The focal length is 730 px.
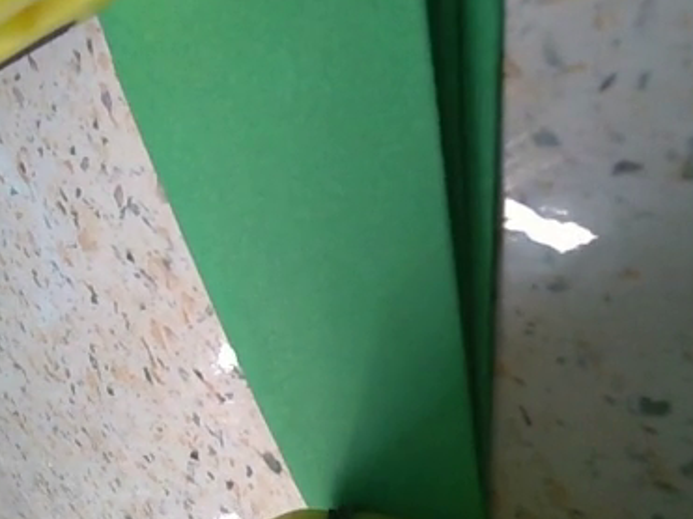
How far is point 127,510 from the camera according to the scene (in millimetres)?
156

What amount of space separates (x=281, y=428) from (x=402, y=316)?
0.033 m

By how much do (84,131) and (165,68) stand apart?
3.0 centimetres

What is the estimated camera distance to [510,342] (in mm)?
65

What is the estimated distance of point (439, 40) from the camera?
5.7cm

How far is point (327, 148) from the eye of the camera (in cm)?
6.9

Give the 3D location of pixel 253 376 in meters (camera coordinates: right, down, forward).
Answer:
(-0.012, 0.015, 0.095)

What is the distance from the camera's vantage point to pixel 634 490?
0.200ft

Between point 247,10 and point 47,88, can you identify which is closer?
point 247,10

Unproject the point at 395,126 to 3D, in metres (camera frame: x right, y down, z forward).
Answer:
(0.004, -0.011, 0.062)

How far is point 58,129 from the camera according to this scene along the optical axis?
0.365 feet

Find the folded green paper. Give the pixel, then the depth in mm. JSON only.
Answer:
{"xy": [329, 193], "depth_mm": 71}

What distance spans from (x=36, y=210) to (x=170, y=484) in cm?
5.5

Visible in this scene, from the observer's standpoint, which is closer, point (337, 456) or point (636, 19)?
point (636, 19)

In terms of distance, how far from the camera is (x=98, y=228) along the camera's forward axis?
4.49 inches

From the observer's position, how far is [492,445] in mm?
71

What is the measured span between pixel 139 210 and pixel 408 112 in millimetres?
55

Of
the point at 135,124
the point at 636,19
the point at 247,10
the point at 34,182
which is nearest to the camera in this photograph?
the point at 636,19
